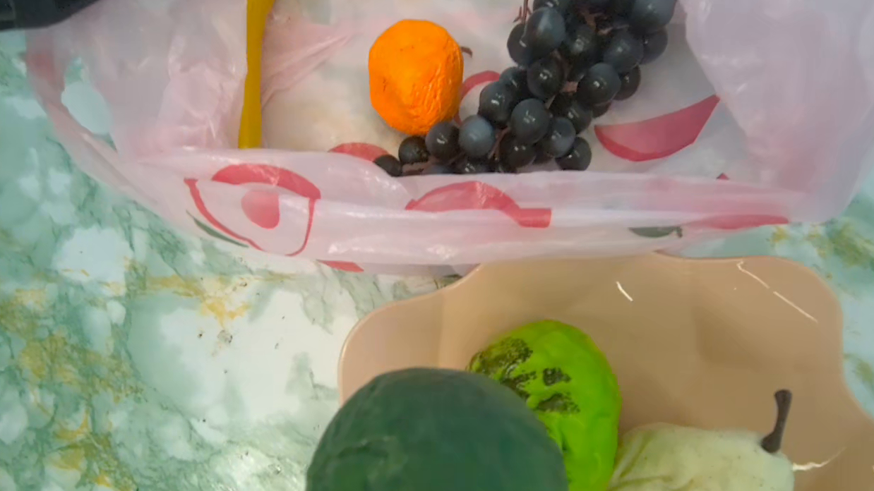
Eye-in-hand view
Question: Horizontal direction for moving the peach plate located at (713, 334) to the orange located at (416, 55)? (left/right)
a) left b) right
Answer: a

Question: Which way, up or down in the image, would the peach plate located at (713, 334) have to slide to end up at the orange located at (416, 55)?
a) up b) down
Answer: a

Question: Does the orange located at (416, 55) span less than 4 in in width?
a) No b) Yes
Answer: b

